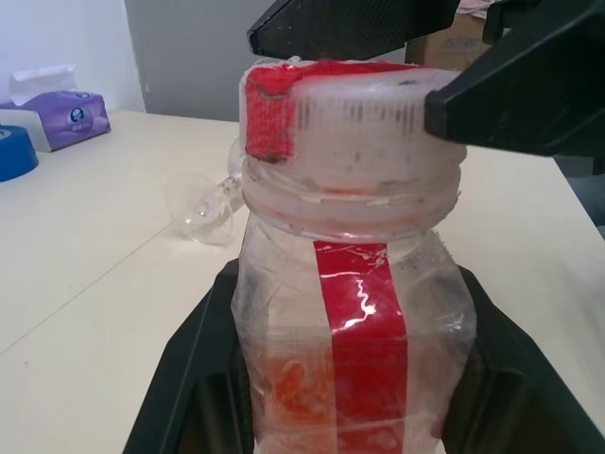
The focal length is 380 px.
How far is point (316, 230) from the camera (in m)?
0.061
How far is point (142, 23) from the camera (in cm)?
72.4
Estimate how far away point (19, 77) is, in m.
0.503
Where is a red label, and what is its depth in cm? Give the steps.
Location: (366, 321)
Endpoints: (333, 350), (406, 342)
Span in the image = sqrt((406 - 333)^2 + (350 - 342)^2) = 73 px
True span ≈ 1.1 cm
Distance from the camera = focal length * true span / span in the image = 380 * 1.1 / 73 = 5.7 cm
